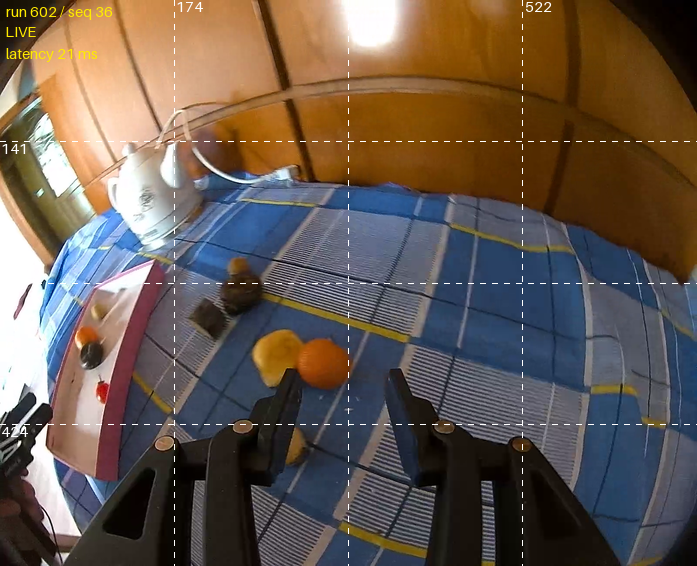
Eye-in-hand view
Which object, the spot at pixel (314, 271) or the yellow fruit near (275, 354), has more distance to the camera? spot at pixel (314, 271)
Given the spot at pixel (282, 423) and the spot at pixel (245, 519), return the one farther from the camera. spot at pixel (282, 423)
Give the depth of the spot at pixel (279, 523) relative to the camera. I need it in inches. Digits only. 5.5
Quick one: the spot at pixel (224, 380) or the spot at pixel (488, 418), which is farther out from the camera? spot at pixel (224, 380)
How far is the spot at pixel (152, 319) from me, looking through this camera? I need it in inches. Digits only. 10.9
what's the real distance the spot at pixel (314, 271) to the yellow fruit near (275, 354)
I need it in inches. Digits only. 4.4
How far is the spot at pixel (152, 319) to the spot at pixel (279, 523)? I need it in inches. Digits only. 10.9
